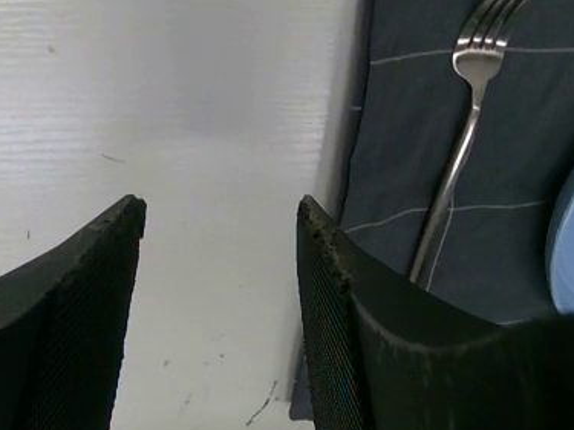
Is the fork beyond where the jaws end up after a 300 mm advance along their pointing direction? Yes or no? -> no
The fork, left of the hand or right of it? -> right
